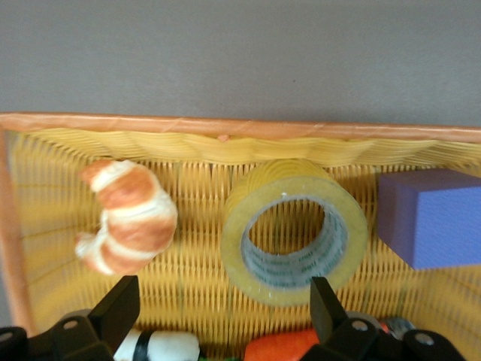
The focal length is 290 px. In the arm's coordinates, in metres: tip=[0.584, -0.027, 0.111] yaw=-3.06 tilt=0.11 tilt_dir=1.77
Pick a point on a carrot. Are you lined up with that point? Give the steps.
Carrot: at (289, 346)
Going straight down, the gripper lands at: (227, 255)
Error right in the image ≈ 0.052 m
Error up in the image ≈ -0.109 m
Image right, in the arm's axes = (cos(yaw), sin(yaw)) = (cos(-3.06), sin(-3.06)) = (-0.997, -0.082)
Image up, in the arm's axes = (-sin(yaw), cos(yaw)) = (0.082, -0.997)
Move = error right × image right + error up × image up = 0.052 × (-0.997, -0.082) + (-0.109) × (0.082, -0.997) = (-0.061, 0.104) m
Goal = tip + move = (0.584, -0.027) + (-0.061, 0.104) = (0.523, 0.077) m
Length of the move = √((-0.061)² + 0.104²) = 0.121 m
Lined up (within 0.02 m)? 0.121 ≥ 0.02, so no
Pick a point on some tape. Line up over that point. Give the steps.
Tape: at (276, 280)
Going straight down, the gripper lands at: (227, 255)
Error right in the image ≈ 0.037 m
Error up in the image ≈ -0.030 m
Image right, in the arm's axes = (cos(yaw), sin(yaw)) = (cos(-3.06), sin(-3.06)) = (-0.997, -0.082)
Image up, in the arm's axes = (-sin(yaw), cos(yaw)) = (0.082, -0.997)
Move = error right × image right + error up × image up = 0.037 × (-0.997, -0.082) + (-0.030) × (0.082, -0.997) = (-0.039, 0.027) m
Goal = tip + move = (0.584, -0.027) + (-0.039, 0.027) = (0.545, 0.000) m
Length of the move = √((-0.039)² + 0.027²) = 0.047 m
Lined up to begin with (within 0.02 m)? 0.047 ≥ 0.02, so no
